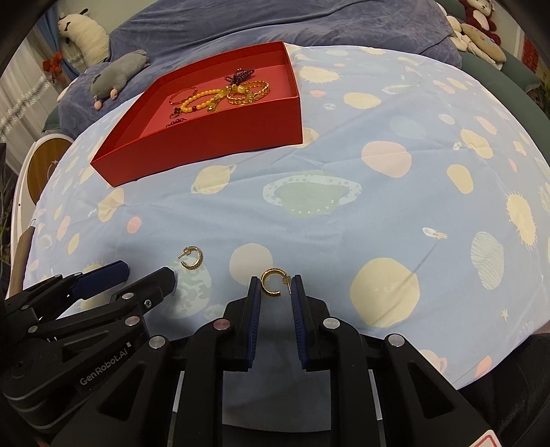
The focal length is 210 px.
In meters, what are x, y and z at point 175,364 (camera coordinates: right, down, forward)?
(-0.038, 0.050, 0.062)

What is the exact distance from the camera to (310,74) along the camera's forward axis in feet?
0.82

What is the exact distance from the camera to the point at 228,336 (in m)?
0.07

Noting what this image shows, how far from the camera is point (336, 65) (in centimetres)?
26.7

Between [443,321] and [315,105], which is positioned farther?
[315,105]

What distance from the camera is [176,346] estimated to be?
0.224 feet

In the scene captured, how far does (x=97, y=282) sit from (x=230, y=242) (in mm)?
114

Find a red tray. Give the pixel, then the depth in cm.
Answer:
(206, 151), 18.2 cm

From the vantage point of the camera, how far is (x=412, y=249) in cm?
12.2

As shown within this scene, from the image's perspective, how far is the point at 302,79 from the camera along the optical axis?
244 millimetres

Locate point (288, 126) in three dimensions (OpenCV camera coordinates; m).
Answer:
(0.010, -0.087, 0.162)

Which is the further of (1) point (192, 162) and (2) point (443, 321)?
(1) point (192, 162)

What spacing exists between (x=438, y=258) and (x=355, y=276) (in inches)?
2.51

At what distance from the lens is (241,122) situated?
0.16 meters

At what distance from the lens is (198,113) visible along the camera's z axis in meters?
0.25

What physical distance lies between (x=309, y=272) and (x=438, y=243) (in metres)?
0.10

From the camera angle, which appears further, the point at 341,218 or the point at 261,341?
the point at 341,218

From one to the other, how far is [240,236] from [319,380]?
0.355 ft
